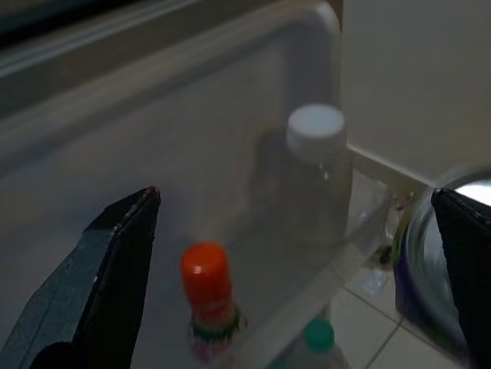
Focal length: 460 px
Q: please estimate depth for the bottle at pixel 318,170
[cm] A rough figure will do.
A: 30 centimetres.
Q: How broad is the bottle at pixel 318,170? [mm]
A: 46 millimetres.
